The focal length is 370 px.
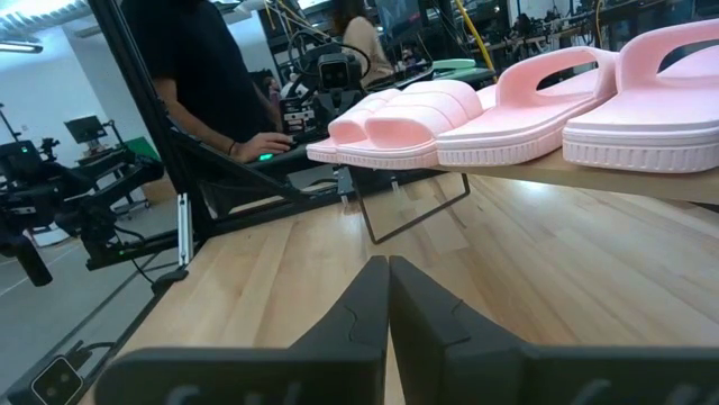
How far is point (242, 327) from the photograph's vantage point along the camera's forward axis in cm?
44.4

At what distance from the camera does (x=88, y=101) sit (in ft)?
11.662

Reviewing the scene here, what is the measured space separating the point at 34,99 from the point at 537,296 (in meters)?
4.558

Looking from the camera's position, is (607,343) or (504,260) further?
(504,260)

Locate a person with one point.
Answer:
(214, 78)

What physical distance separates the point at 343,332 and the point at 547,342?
30.5 centimetres

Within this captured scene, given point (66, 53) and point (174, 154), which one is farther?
point (66, 53)

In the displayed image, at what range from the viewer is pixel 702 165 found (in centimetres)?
17.9

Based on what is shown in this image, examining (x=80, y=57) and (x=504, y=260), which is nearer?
(x=504, y=260)

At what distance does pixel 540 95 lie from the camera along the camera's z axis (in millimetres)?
334

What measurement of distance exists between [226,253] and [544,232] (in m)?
0.537

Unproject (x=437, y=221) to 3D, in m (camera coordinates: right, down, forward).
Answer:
(0.128, 0.027, 0.557)

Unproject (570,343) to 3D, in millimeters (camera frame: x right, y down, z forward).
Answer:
(176, 114, 292)

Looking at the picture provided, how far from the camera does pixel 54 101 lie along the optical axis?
346.2 centimetres

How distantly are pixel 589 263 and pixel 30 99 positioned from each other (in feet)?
15.084

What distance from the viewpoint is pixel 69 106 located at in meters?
3.504

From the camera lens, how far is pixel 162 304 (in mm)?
564

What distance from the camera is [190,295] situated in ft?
1.856
